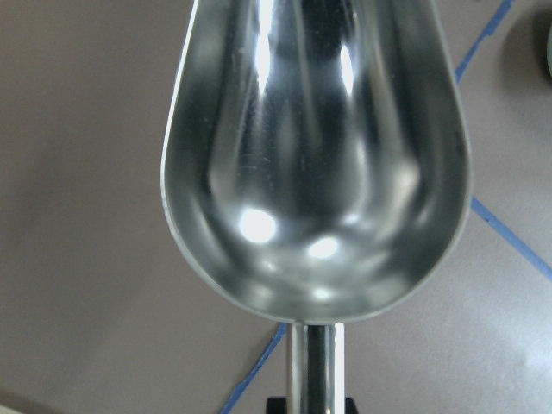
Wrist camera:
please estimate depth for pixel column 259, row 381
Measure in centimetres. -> 33.6 cm
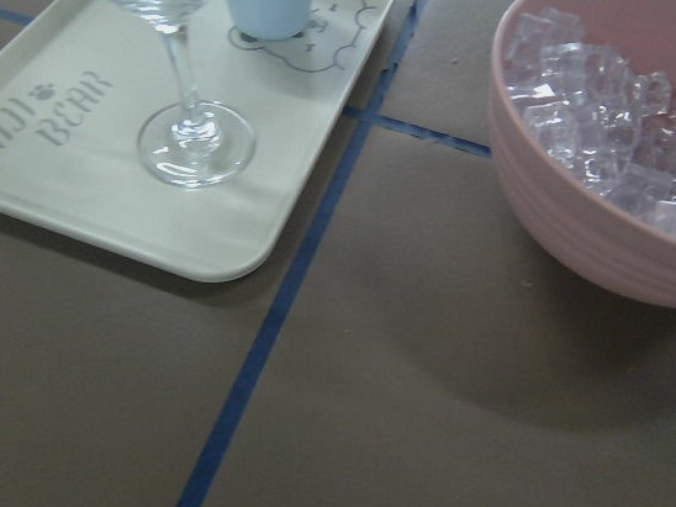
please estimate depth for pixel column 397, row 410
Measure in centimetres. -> 27.0 cm
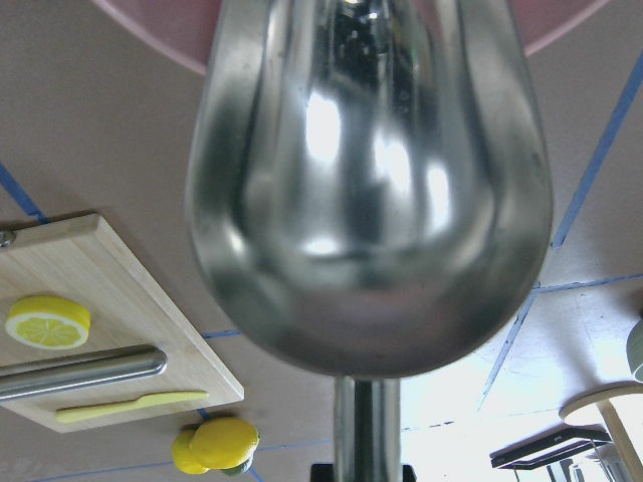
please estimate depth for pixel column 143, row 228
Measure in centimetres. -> 33.7 cm
